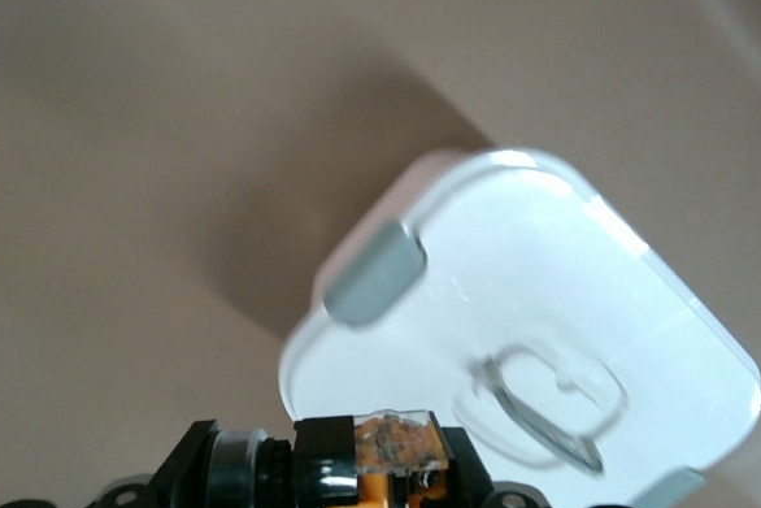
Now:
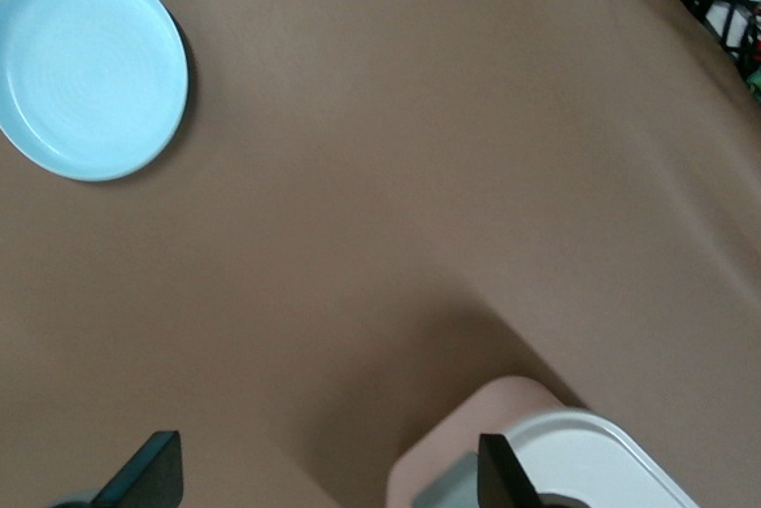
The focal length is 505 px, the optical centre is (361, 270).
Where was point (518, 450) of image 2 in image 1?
[446, 208]
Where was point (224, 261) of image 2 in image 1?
[51, 35]
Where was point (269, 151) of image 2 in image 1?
out of view
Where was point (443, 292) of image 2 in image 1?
[351, 53]
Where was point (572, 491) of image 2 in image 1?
[513, 253]
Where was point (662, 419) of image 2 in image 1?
[614, 188]
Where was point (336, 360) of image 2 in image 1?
[230, 158]
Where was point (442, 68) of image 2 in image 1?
out of view
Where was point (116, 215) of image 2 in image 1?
out of view
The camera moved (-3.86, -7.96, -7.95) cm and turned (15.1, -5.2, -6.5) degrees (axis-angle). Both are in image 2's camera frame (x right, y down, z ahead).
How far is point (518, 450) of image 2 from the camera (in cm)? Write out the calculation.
Match in image 1: (446, 208)
Lens distortion: small
Corrected for the turn = (446, 208) rotated by (-15.1, 5.2, 6.5) degrees = (494, 355)
Shift in y = 355 - 450 = -95 px
Pixels from centre = 355 - 270 = 85 px
Depth = (focal length * move down - pixels from centre * move ahead) / shift = (505 * (-7.96) - 85 * (-7.95)) / (-95) = (-4019.8 - (-675.75)) / (-95) = -3344.05 / (-95) = 35.2 cm
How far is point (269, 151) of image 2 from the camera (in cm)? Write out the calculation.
Match in image 1: out of view, so can't triangulate
Estimated depth ≈ 46.7 cm
